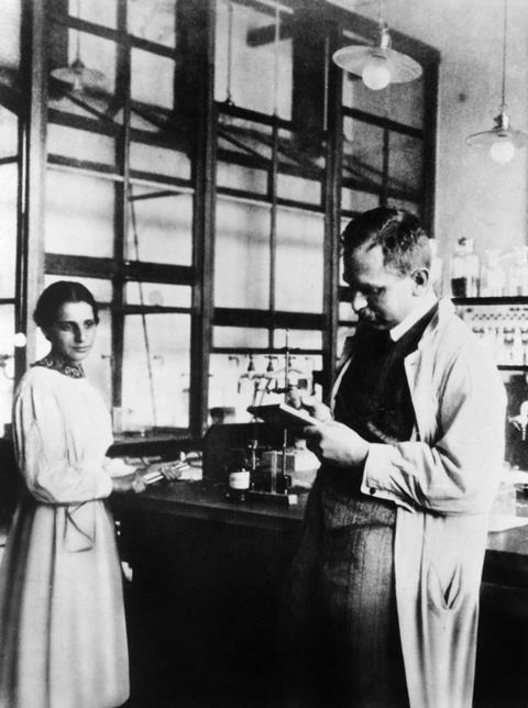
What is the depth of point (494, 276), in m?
5.469
